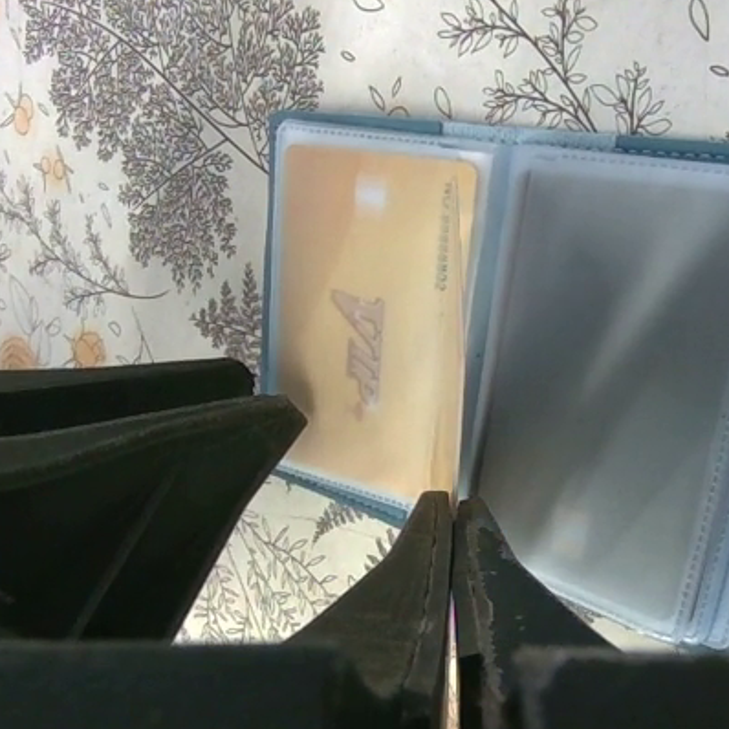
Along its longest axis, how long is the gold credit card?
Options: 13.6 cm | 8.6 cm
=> 8.6 cm
